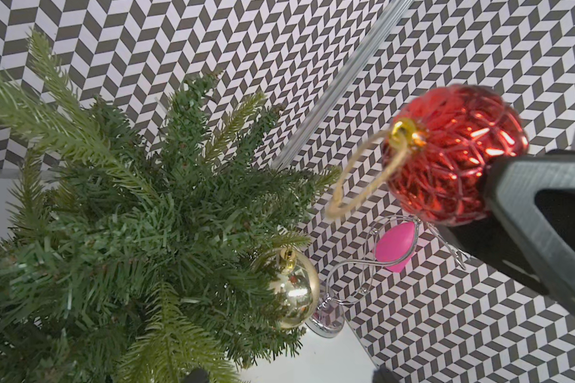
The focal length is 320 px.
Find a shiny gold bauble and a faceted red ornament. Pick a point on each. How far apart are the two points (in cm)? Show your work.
Shiny gold bauble: at (294, 284), depth ~ 22.3 cm
Faceted red ornament: at (471, 125), depth ~ 11.9 cm
Gap across the image ~ 10.2 cm
Depth gap = 22.3 - 11.9 = 10.4 cm
Straight-line distance = sqrt(gap across the image**2 + depth gap**2) = sqrt(10.2**2 + 10.4**2) = 14.6 cm
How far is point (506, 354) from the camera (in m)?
0.635
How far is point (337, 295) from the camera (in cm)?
83.8
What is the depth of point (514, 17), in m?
0.614
